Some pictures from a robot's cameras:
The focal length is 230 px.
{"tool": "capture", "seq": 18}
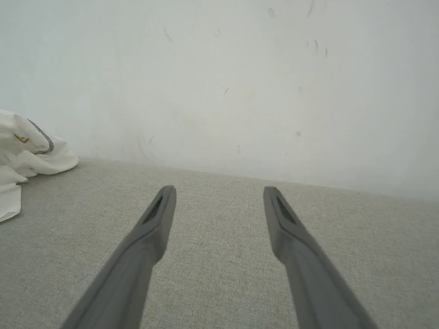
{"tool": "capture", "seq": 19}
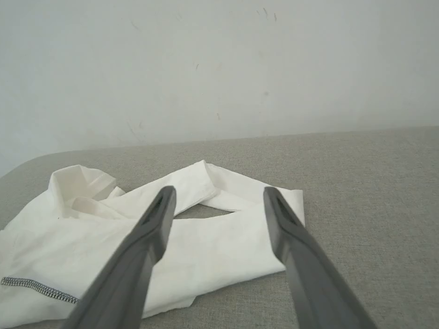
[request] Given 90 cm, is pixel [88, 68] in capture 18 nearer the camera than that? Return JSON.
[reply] {"estimate": true}
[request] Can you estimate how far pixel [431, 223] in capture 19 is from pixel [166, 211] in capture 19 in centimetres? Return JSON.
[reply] {"estimate_cm": 28.7}
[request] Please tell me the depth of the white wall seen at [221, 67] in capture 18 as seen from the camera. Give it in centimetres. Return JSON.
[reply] {"estimate_cm": 45.4}
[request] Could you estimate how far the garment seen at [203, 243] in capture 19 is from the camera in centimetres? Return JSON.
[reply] {"estimate_cm": 24.7}
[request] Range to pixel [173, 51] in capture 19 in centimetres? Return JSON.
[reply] {"estimate_cm": 52.2}
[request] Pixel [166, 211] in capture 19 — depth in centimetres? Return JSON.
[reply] {"estimate_cm": 9.2}
